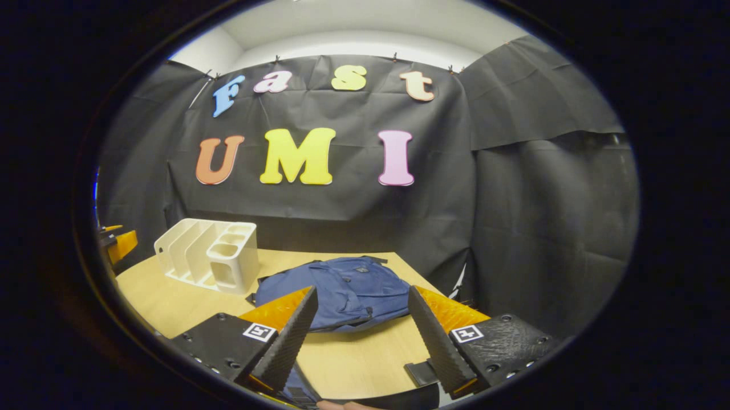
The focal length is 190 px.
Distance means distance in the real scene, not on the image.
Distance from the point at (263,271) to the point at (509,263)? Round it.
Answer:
38 inches
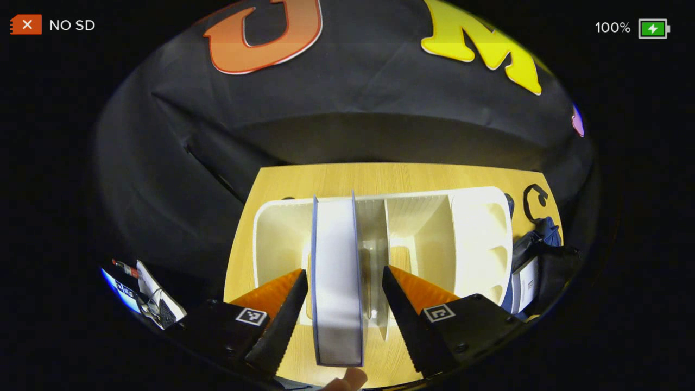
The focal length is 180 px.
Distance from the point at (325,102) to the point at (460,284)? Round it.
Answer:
16 inches
